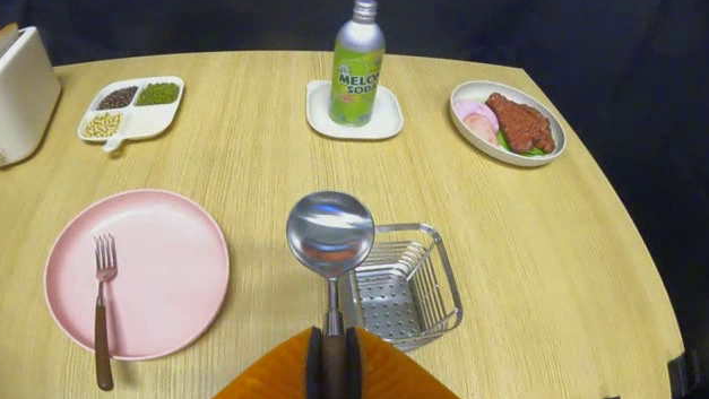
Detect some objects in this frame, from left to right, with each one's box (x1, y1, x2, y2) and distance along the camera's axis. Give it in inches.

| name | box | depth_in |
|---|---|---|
| pink plate | [44, 189, 228, 361] | 12.2 |
| white divided dish | [77, 76, 185, 153] | 18.1 |
| fork with wooden handle | [94, 235, 118, 391] | 12.4 |
| white divided dish | [305, 80, 404, 140] | 19.9 |
| metal wire basket | [346, 224, 462, 350] | 12.4 |
| brown meat | [485, 93, 555, 154] | 18.8 |

